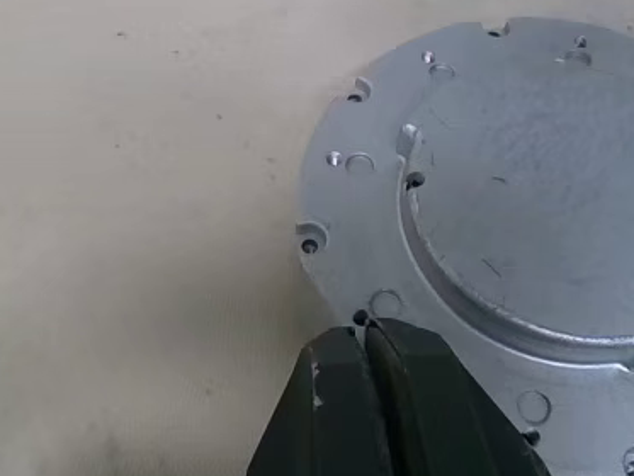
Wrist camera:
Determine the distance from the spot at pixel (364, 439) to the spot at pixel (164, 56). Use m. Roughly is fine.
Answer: about 0.12 m
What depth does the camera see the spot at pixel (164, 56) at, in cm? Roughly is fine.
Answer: about 16 cm
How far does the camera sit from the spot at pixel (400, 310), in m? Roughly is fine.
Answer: about 0.11 m
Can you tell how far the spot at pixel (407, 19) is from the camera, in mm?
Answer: about 177 mm
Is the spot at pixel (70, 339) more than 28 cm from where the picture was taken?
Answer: no
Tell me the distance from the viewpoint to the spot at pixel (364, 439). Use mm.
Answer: about 68 mm
